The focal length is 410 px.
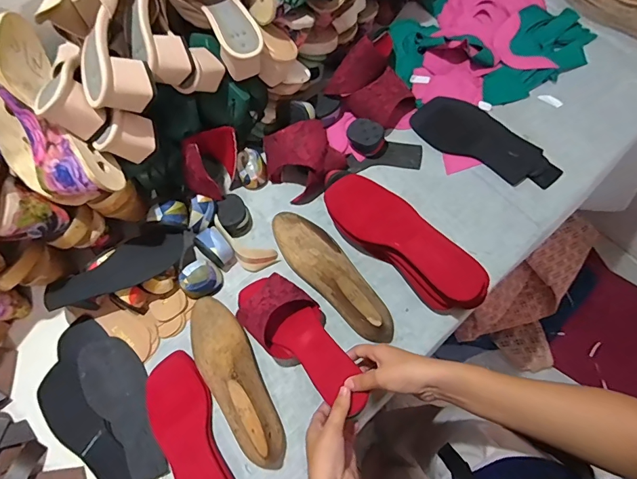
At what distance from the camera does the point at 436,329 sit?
0.59 m

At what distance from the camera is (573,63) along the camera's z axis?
2.424ft

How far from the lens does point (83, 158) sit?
1.560 feet

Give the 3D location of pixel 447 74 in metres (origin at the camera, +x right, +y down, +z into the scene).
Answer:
(0.232, -0.296, 0.735)

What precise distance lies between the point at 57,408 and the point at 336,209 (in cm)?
49.0

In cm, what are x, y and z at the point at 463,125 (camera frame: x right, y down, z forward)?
(24.8, -19.5, 69.7)

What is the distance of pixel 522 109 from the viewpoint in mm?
714

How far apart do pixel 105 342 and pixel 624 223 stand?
4.984 ft

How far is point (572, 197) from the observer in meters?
0.65

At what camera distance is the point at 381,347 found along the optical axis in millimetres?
492

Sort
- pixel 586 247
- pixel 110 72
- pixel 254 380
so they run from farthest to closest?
pixel 586 247 → pixel 254 380 → pixel 110 72

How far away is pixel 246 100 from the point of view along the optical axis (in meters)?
0.62

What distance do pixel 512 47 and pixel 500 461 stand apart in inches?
27.13

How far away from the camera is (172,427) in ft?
1.74

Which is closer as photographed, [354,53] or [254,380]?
[254,380]

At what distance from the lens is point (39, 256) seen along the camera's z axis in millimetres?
571

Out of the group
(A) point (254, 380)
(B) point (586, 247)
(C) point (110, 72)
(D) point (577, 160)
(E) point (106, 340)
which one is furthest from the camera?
(B) point (586, 247)

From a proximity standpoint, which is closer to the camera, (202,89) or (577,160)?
(202,89)

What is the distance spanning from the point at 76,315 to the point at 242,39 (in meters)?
0.48

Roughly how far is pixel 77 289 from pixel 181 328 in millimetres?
160

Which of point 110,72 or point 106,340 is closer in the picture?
point 110,72

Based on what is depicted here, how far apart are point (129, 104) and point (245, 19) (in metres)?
0.20

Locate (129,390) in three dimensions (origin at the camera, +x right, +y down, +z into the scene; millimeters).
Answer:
(-269, 215, 575)
